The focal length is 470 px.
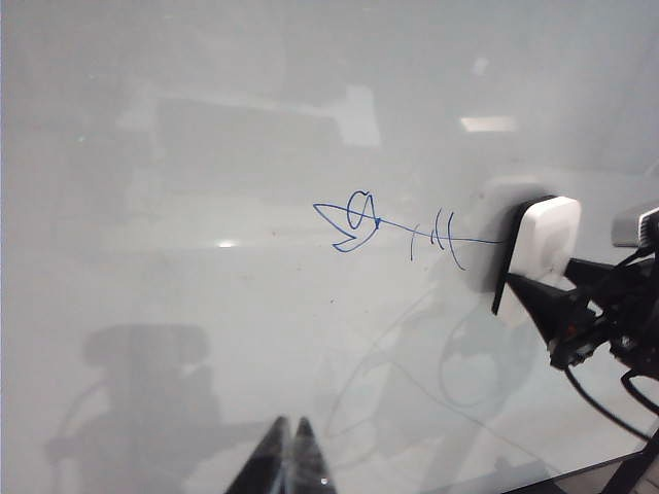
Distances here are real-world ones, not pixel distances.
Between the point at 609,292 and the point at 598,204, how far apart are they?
0.382 feet

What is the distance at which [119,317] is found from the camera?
13.29 inches

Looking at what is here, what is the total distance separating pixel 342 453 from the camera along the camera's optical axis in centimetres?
50.9

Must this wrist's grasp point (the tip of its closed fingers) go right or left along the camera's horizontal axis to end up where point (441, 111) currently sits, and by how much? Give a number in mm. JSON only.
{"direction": "right", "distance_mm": 87}

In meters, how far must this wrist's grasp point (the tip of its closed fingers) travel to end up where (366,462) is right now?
0.483

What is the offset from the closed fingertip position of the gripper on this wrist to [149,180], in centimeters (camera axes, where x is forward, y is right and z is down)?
(20.7, -11.2, -8.1)

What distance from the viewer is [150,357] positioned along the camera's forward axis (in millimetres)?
362

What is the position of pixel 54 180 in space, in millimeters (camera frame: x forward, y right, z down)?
(281, -170, -40)

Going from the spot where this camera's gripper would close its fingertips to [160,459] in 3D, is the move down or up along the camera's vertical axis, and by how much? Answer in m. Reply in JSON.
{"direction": "down", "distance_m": 0.148}

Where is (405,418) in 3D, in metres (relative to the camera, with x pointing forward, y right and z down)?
(0.520, 0.074, 0.189)

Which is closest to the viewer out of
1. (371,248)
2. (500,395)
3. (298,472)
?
(298,472)

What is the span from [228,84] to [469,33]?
172mm

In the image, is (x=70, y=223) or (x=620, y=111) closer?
(x=70, y=223)

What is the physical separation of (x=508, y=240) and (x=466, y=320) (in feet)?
0.307

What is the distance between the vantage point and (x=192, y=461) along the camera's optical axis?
0.430 meters

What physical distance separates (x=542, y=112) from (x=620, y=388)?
1.599ft

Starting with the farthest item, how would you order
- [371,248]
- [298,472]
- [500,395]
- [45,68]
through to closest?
[500,395], [371,248], [45,68], [298,472]

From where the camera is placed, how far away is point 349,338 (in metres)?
0.432

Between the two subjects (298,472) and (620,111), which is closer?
(298,472)

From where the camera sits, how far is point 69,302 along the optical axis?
0.318 m

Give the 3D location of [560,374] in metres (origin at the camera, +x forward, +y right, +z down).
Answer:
(0.592, 0.280, 0.159)

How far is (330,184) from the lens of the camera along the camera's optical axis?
34.9 cm

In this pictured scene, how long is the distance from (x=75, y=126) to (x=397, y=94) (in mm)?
207

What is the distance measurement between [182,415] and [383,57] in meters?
0.328

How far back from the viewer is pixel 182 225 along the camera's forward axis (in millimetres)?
324

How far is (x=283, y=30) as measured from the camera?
287mm

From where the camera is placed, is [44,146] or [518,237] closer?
[44,146]
